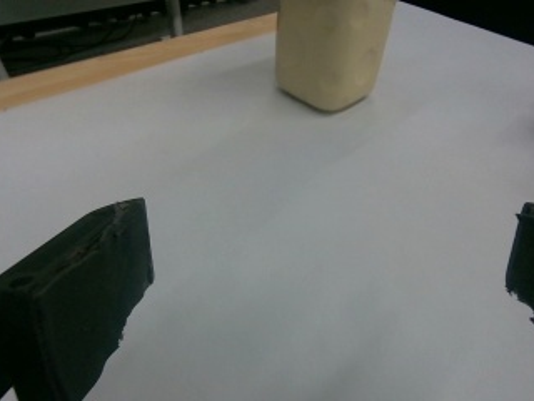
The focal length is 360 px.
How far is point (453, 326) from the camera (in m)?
0.196
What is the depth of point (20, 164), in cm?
25.4
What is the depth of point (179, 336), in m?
0.178
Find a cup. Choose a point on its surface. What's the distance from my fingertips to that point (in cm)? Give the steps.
Where the fingertips would meet: pixel (326, 224), depth ≈ 11.4 cm
Cup: pixel (331, 52), depth ≈ 29.5 cm
Forward = object depth - fingertip depth = 29.5 - 11.4 = 18.1 cm
Right of the fingertips ≈ 2.0 cm
Down from the fingertips ≈ -12.8 cm
Distance = sqrt(forward^2 + right^2 + down^2) = sqrt(18.1^2 + 2.0^2 + (-12.8)^2) = 22.3 cm
